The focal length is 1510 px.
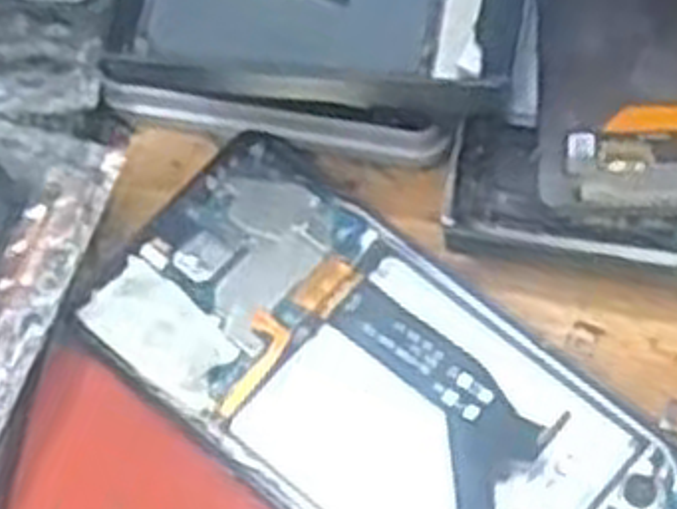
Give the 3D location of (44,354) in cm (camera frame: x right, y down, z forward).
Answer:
(-7.3, 2.5, 38.0)

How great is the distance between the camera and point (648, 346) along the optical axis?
388 millimetres

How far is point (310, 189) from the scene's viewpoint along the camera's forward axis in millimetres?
404

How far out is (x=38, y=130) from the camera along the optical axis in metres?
0.405

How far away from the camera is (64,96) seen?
0.412 meters

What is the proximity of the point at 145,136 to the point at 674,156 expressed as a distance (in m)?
0.149

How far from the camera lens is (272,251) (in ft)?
1.298

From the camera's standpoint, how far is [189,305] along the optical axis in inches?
15.39

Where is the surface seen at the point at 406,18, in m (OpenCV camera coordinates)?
(0.017, -0.057, 0.363)

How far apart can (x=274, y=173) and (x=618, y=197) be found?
0.311ft

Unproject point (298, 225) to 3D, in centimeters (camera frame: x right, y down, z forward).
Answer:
(-1.0, -0.8, 39.8)

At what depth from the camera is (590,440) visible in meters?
0.364

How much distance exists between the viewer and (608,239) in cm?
36.9

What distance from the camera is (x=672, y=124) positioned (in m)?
0.371

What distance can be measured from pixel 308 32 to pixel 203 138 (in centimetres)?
7.0
